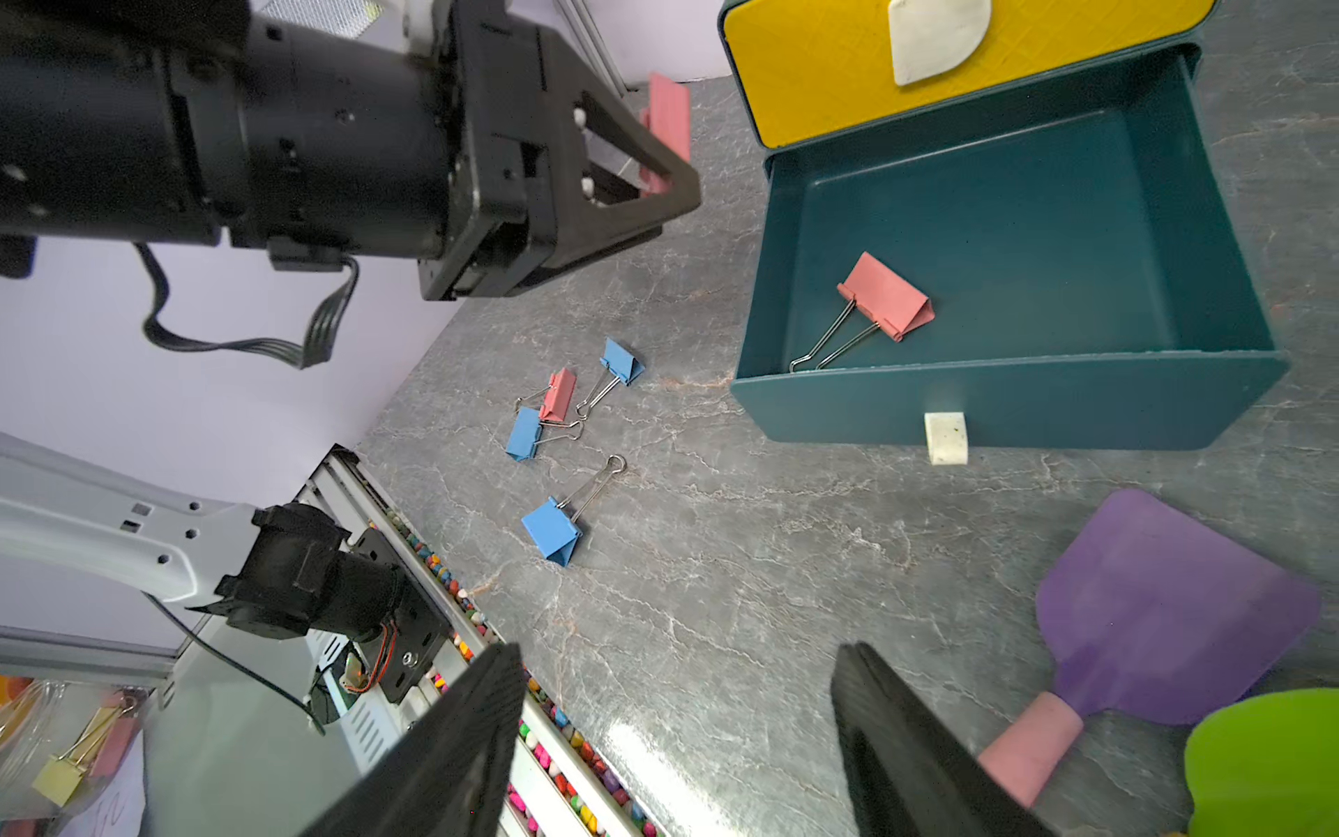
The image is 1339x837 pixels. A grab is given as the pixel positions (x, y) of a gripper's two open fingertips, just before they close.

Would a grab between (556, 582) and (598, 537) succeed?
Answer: No

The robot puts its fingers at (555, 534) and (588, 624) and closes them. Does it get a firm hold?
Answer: No

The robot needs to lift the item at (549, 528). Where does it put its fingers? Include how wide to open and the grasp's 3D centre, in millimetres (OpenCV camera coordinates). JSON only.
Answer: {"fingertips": [[538, 559], [580, 508]], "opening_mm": 53, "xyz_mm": [-96, 100, 401]}

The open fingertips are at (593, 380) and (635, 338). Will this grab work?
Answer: Yes

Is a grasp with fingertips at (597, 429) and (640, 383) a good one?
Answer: No

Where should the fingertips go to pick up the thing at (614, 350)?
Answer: [[608, 384], [638, 349]]

